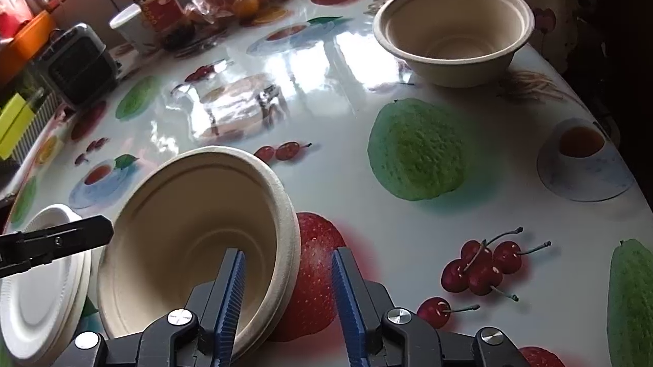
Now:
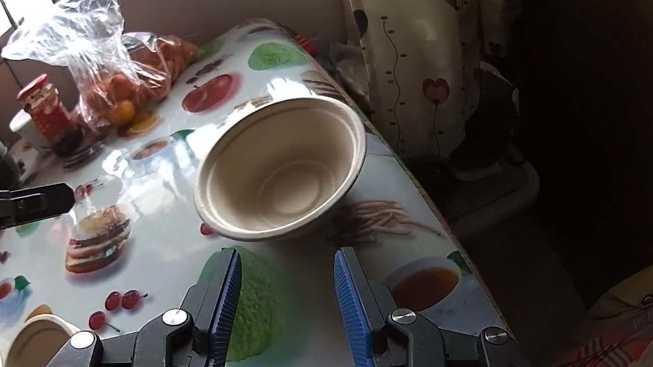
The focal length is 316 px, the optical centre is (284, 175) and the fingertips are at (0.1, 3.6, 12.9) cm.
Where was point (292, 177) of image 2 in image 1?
[454, 47]
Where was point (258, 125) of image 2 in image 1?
out of view
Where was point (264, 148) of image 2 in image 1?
[428, 19]
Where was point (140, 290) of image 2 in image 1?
[300, 141]
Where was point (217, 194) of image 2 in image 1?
[395, 42]
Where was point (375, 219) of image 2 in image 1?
[534, 84]
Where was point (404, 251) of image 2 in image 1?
[562, 110]
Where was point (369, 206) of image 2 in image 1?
[527, 74]
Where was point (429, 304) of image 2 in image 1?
[587, 154]
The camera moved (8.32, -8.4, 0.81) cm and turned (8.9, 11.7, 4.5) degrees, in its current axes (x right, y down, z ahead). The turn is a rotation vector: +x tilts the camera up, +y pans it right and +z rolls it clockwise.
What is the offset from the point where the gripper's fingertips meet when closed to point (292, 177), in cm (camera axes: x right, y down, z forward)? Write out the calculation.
Match in image 1: (454, 47)
Lens distortion: too large to triangulate
Depth ≈ 26.3 cm
Right of the camera = (x − centre x) × depth ÷ focal length = (292 − 284) × 26.3 ÷ 316 = 0.7 cm
Down from the camera = (y − centre y) × depth ÷ focal length = (177 − 175) × 26.3 ÷ 316 = 0.2 cm
From the fingertips = (right, down, depth) − fingertips = (0.7, 0.2, 26.3) − (0.1, 3.6, 12.9) = (0.6, -3.4, 13.4) cm
Would the fingertips close on that exact spot? no
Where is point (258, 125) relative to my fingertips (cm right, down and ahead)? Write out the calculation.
Match in image 1: out of view, so can't triangulate
Depth ≈ 26.5 cm
Right of the camera = (x − centre x) × depth ÷ focal length = (258 − 284) × 26.5 ÷ 316 = -2.2 cm
Down from the camera = (y − centre y) × depth ÷ focal length = (125 − 175) × 26.5 ÷ 316 = -4.2 cm
From the fingertips = (right, down, depth) − fingertips = (-2.2, -4.2, 26.5) − (0.1, 3.6, 12.9) = (-2.3, -7.8, 13.6) cm
Would the fingertips close on that exact spot? no
